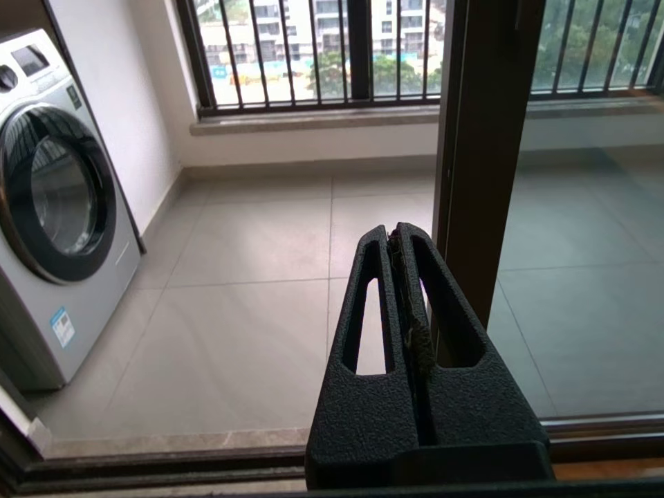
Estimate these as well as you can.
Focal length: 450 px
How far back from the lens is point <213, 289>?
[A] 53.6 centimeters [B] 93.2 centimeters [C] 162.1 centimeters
C
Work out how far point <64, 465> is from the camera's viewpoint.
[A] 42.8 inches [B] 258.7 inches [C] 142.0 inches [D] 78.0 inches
A
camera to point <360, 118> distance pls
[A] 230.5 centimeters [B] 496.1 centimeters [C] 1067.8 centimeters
A
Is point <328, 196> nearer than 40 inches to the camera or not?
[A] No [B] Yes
A
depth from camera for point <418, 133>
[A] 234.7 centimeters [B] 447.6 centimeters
A
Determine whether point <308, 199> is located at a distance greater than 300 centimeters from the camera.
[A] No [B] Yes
A
